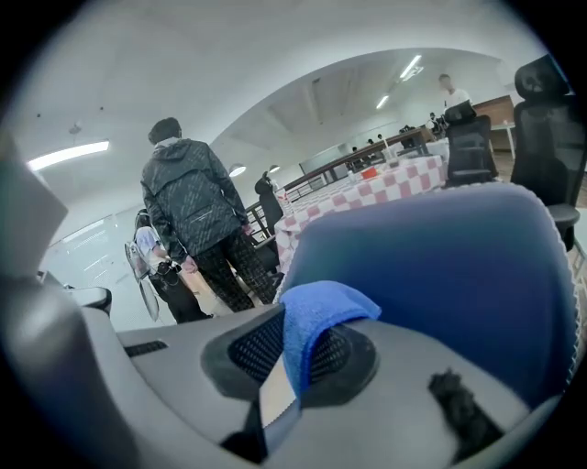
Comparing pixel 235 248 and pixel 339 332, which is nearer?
pixel 339 332

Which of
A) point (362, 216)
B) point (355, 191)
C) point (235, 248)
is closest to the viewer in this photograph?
point (362, 216)

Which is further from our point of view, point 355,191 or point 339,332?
point 355,191

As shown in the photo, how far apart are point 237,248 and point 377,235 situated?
83.4 cm

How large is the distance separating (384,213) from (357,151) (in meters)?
1.819

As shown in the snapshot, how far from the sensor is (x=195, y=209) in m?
0.674

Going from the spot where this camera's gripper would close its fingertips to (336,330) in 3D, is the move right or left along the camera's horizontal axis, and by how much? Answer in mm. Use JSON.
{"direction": "right", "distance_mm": 31}

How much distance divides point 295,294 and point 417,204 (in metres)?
0.128

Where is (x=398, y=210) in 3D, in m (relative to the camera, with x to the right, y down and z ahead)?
(0.093, -0.023, 0.107)

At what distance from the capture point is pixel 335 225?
0.515ft

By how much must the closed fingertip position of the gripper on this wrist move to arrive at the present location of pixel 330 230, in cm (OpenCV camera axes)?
(4.8, -6.0, 5.5)

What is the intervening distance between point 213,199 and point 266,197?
2.312 feet

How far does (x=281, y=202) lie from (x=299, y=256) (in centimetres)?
60.0

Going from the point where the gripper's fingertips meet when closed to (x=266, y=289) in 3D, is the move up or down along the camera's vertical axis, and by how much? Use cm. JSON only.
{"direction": "down", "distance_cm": 31.0}

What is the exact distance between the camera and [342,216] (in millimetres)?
154

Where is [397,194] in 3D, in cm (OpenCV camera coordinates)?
(51.6, -21.0, 59.5)

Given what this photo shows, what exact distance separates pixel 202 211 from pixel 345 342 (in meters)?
0.868

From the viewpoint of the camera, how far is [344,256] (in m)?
0.147

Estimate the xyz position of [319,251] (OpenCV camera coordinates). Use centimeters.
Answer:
(3.0, 2.0, 17.4)

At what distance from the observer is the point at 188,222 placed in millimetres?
662

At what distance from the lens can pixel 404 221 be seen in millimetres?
101

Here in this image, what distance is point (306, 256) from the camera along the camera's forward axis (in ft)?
0.630

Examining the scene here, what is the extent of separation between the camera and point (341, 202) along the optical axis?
0.666 m

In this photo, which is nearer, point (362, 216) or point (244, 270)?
point (362, 216)

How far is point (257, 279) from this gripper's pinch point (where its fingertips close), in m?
0.842

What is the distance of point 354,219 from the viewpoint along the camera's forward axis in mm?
140

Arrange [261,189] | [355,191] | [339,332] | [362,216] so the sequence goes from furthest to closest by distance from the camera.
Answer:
[261,189]
[355,191]
[362,216]
[339,332]
